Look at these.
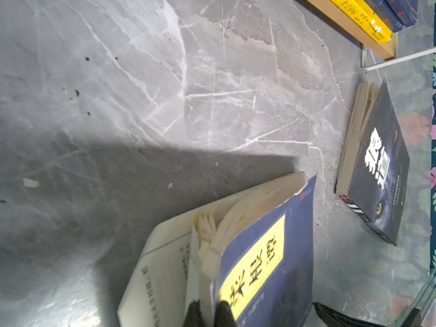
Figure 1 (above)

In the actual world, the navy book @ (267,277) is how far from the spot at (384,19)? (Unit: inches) 9.9 inches or so.
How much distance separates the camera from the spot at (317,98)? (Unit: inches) I'd estimate 10.1 inches.
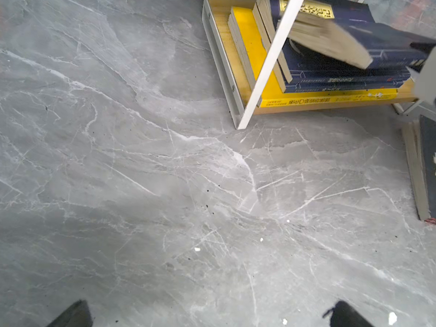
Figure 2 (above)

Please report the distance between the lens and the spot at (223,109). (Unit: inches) Depth: 13.0 inches.
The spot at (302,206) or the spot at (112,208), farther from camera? Probably the spot at (302,206).
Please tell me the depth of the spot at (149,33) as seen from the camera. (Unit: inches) Roughly 14.4 inches from the viewpoint.
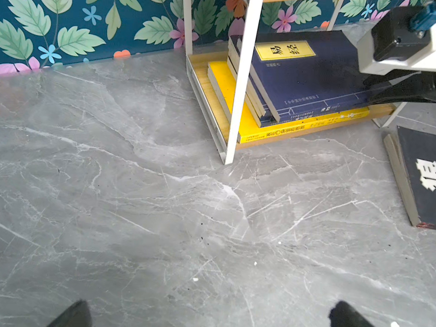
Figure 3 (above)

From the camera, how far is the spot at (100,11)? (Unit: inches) 16.8 inches or so.
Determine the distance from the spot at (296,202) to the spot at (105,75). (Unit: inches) ~14.9 inches
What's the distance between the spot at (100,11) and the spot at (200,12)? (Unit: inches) They're about 7.2 inches apart.
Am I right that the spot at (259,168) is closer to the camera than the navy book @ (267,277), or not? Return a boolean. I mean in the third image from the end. false
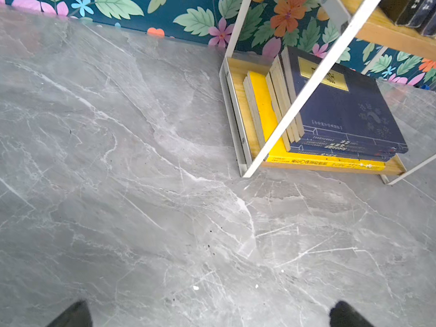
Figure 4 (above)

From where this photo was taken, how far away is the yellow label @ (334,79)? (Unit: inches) About 14.7 inches.
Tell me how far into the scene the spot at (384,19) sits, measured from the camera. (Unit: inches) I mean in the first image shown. I'd say 9.6 inches.
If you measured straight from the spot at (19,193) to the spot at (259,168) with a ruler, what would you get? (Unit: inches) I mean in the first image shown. I'd say 5.9 inches.
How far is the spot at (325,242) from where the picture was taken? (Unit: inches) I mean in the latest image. 12.9 inches from the camera.
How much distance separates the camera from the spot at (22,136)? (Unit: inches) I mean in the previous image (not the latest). 13.8 inches.
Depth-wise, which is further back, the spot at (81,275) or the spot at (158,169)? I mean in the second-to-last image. It's the spot at (158,169).
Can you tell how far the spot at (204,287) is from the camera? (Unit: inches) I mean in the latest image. It's roughly 9.8 inches from the lens.
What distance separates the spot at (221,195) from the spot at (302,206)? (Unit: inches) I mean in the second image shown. Roughly 3.8 inches.
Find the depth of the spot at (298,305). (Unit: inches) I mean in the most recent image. Depth: 10.6 inches.
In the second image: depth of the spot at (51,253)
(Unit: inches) Around 8.4 inches.
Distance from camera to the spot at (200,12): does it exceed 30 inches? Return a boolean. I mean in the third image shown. false
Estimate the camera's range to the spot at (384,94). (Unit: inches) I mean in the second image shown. The spot at (384,94) sits about 13.4 inches away.
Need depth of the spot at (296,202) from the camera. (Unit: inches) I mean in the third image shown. Around 12.8 inches.
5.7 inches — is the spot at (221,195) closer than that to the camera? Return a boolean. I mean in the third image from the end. false
